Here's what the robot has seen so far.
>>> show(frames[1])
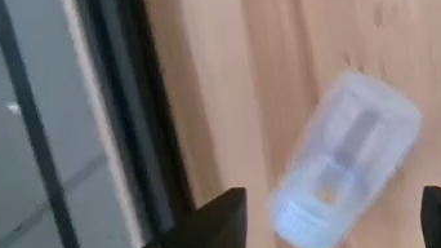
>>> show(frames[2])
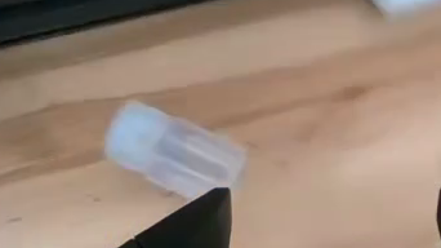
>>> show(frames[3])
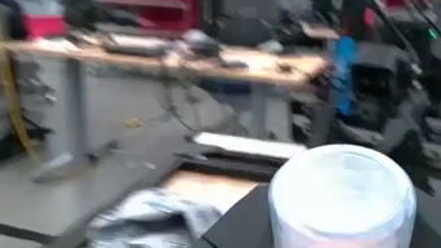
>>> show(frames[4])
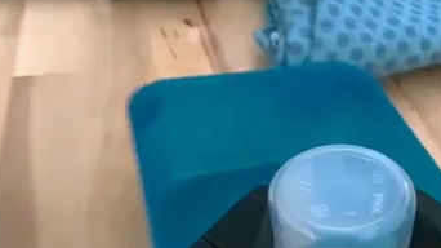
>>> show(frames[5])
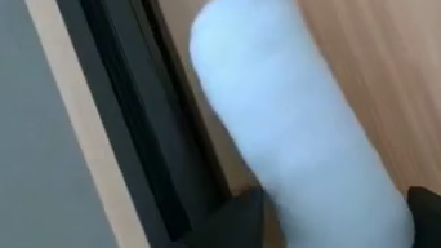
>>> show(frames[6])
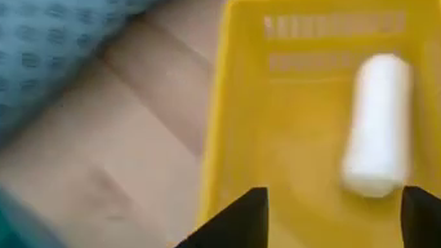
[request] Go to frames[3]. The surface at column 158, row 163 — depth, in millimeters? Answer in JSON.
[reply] {"answer_mm": 2792}
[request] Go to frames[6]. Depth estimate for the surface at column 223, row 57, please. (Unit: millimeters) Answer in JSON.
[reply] {"answer_mm": 201}
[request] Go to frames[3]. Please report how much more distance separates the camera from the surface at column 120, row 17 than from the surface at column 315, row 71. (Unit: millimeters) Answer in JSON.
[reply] {"answer_mm": 2694}
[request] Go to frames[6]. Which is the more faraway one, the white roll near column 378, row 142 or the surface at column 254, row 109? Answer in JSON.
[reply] {"answer": "surface at column 254, row 109"}
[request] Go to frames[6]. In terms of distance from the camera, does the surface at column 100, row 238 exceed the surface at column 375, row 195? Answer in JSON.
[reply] {"answer": true}
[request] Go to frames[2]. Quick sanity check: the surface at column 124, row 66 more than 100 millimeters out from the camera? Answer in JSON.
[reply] {"answer": true}
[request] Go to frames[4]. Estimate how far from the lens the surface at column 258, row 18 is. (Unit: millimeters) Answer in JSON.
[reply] {"answer_mm": 377}
